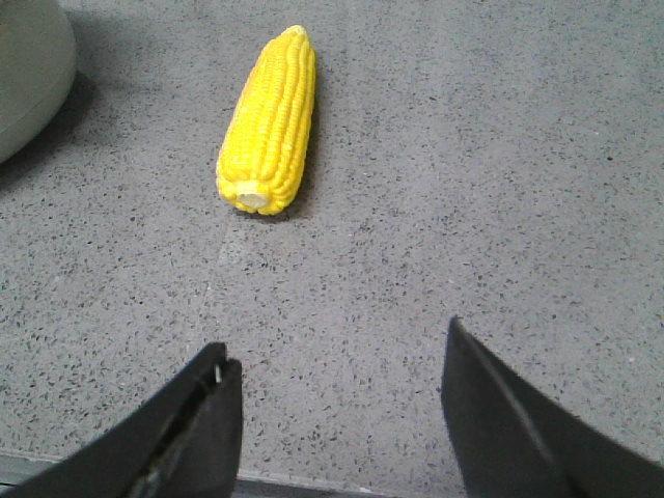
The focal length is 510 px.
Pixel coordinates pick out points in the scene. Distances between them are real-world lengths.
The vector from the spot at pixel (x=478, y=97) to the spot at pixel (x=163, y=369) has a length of 291 mm.
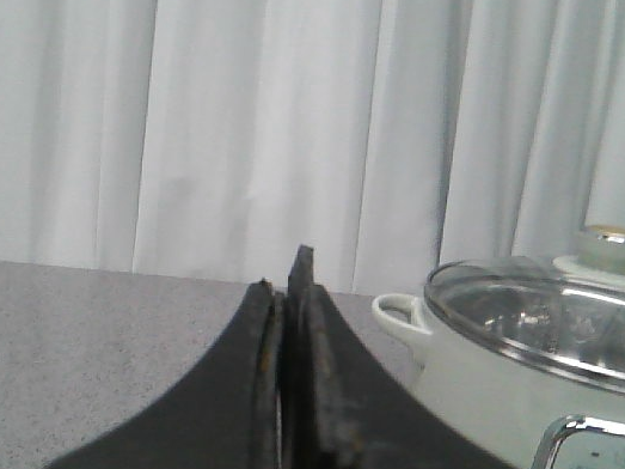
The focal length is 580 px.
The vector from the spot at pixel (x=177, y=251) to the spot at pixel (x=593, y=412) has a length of 627 mm.
